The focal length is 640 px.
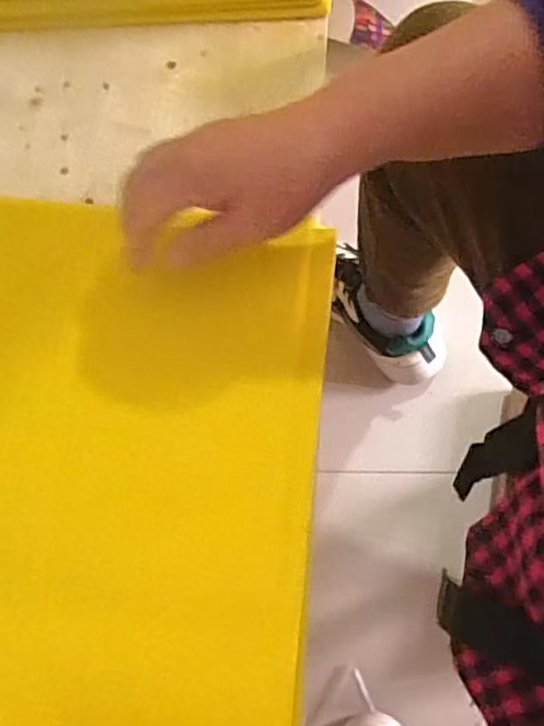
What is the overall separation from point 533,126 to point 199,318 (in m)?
0.21

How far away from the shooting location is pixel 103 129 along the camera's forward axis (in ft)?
1.56

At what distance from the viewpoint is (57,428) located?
0.38m

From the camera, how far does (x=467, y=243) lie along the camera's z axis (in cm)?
47.4

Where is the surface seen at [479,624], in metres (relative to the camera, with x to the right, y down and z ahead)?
(0.127, 0.158, 0.380)

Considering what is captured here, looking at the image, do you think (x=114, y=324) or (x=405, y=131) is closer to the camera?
(x=405, y=131)

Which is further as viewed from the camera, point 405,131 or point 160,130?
point 160,130

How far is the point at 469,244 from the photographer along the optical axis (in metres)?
0.47

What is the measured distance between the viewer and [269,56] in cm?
49.0

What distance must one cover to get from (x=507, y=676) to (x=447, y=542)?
1.365ft

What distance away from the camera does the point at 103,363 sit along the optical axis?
1.247 ft

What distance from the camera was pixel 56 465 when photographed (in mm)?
373

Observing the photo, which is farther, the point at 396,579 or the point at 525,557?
the point at 396,579

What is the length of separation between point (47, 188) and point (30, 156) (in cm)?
3.1

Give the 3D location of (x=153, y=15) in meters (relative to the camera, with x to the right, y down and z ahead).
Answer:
(-0.091, -0.271, 0.498)

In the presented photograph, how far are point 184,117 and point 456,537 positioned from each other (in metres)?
0.58

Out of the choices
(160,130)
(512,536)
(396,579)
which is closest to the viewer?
(512,536)

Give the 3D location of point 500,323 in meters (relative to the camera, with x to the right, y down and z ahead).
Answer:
(0.148, -0.026, 0.402)

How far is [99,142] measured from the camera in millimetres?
473

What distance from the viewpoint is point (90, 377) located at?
0.38 m

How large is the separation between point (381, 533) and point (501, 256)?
16.74 inches

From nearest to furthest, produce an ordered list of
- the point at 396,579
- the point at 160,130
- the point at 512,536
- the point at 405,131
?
the point at 405,131 < the point at 512,536 < the point at 160,130 < the point at 396,579

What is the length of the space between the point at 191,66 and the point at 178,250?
0.745 feet
